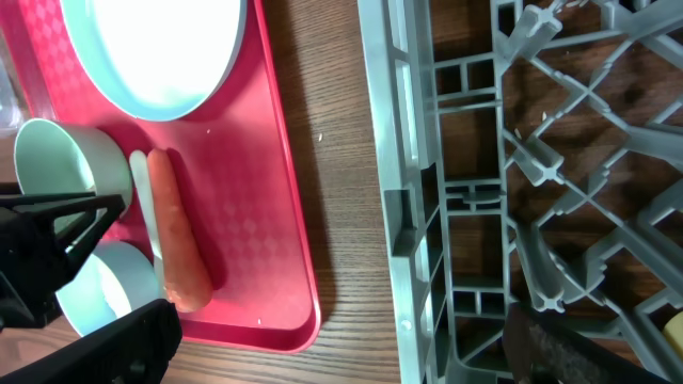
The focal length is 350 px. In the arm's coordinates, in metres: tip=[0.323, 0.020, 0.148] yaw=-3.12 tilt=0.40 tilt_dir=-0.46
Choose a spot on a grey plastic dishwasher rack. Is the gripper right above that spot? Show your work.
Grey plastic dishwasher rack: at (406, 160)
Going straight down, the gripper lands at: (385, 243)
Offset right in the picture: about 0.006 m
Offset up in the picture: about 0.034 m
Picture right, in the arm's axes = (cos(yaw), sin(yaw)) = (cos(-3.12), sin(-3.12)) = (-1.000, -0.022)
Picture up, in the arm's axes = (-sin(yaw), cos(yaw)) = (0.022, -1.000)
Move = offset right * picture right + offset up * picture up = 0.006 * (-1.000, -0.022) + 0.034 * (0.022, -1.000) = (-0.005, -0.034) m
Target = tip + move = (0.323, 0.020) + (-0.005, -0.034) = (0.318, -0.014) m
Length of the move = sqrt((-0.005)^2 + (-0.034)^2) = 0.034 m
Lined up (within 0.02 m)? 0.034 >= 0.02, so no
